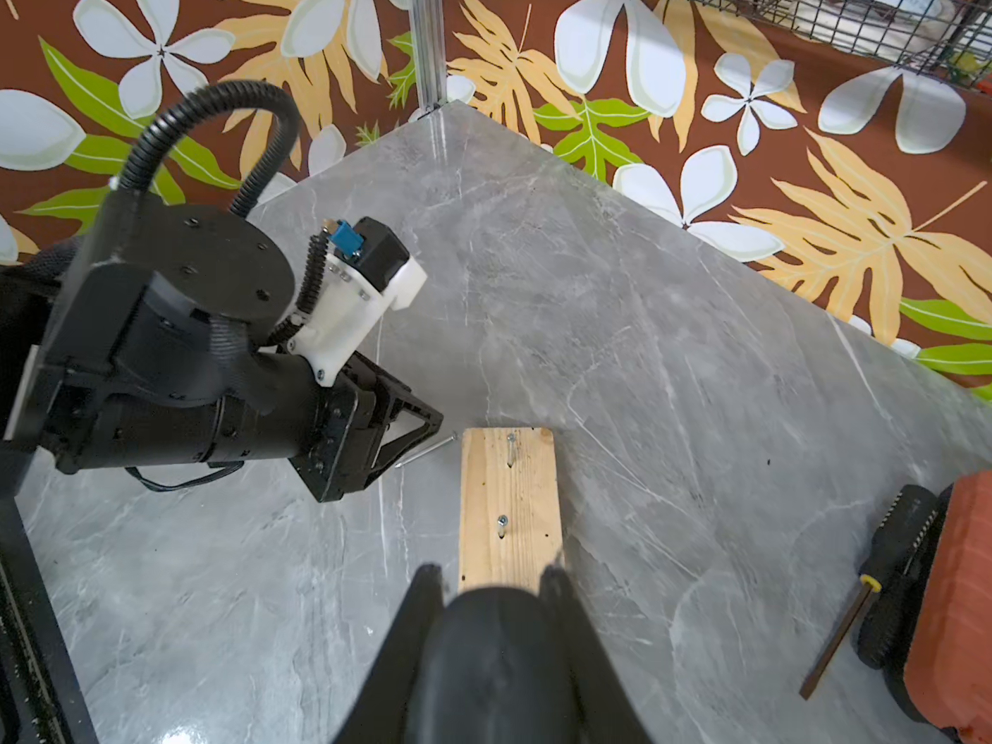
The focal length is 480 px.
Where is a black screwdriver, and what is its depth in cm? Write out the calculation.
Position in the image: (899, 532)
Edge pixels: (802, 696), (926, 489)
Size in pixels = sqrt((926 - 802)^2 + (696 - 489)^2) = 241 px
True size: about 18.7 cm
Depth = focal length * true size / size in pixels = 480 * 18.7 / 241 = 37.2 cm
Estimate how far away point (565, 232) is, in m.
0.611
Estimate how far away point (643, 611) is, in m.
0.366
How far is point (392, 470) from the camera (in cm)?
43.1
